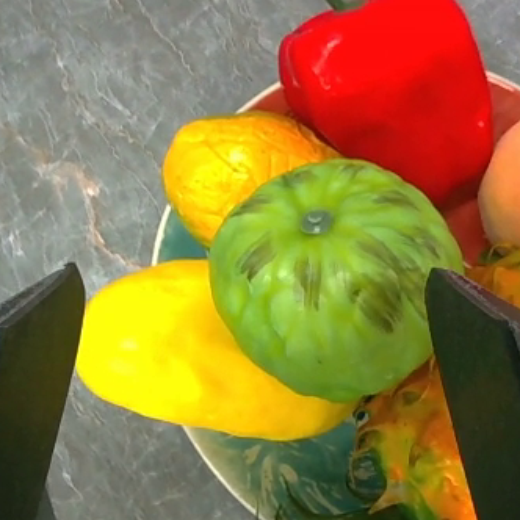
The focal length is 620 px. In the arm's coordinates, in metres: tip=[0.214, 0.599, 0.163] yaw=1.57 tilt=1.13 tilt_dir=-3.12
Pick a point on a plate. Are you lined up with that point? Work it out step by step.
Plate: at (252, 467)
Where the gripper would land if it went straight down: (256, 294)
Offset right in the image ≈ -0.006 m
Offset up in the image ≈ -0.059 m
Image right, in the arm's axes = (cos(yaw), sin(yaw)) = (cos(1.57), sin(1.57)) = (0.001, 1.000)
Image up, in the arm's axes = (-sin(yaw), cos(yaw)) = (-1.000, 0.001)
Move = offset right · image right + offset up · image up = -0.006 · (0.001, 1.000) + (-0.059) · (-1.000, 0.001) = (0.059, -0.006) m
Goal = tip + move = (0.214, 0.599) + (0.059, -0.006) = (0.273, 0.593) m
Length of the move = √(0.059² + (-0.006)²) = 0.059 m
Lined up (within 0.02 m)? 0.059 ≥ 0.02, so no
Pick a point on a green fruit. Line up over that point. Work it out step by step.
Green fruit: at (321, 262)
Where the gripper would land if it went straight down: (256, 294)
Offset right in the image ≈ 0.017 m
Offset up in the image ≈ 0.007 m
Image right, in the arm's axes = (cos(yaw), sin(yaw)) = (cos(1.57), sin(1.57)) = (0.001, 1.000)
Image up, in the arm's axes = (-sin(yaw), cos(yaw)) = (-1.000, 0.001)
Move = offset right · image right + offset up · image up = 0.017 · (0.001, 1.000) + 0.007 · (-1.000, 0.001) = (-0.007, 0.017) m
Goal = tip + move = (0.214, 0.599) + (-0.007, 0.017) = (0.207, 0.616) m
Length of the move = √((-0.007)² + 0.017²) = 0.018 m
Lined up to begin with (within 0.02 m)? 0.018 < 0.02, so yes
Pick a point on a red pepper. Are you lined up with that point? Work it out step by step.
Red pepper: at (381, 74)
Where the gripper would land if it went straight down: (256, 294)
Offset right in the image ≈ 0.044 m
Offset up in the image ≈ 0.082 m
Image right, in the arm's axes = (cos(yaw), sin(yaw)) = (cos(1.57), sin(1.57)) = (0.001, 1.000)
Image up, in the arm's axes = (-sin(yaw), cos(yaw)) = (-1.000, 0.001)
Move = offset right · image right + offset up · image up = 0.044 · (0.001, 1.000) + 0.082 · (-1.000, 0.001) = (-0.082, 0.044) m
Goal = tip + move = (0.214, 0.599) + (-0.082, 0.044) = (0.132, 0.643) m
Length of the move = √((-0.082)² + 0.044²) = 0.093 m
Lined up (within 0.02 m)? 0.093 ≥ 0.02, so no
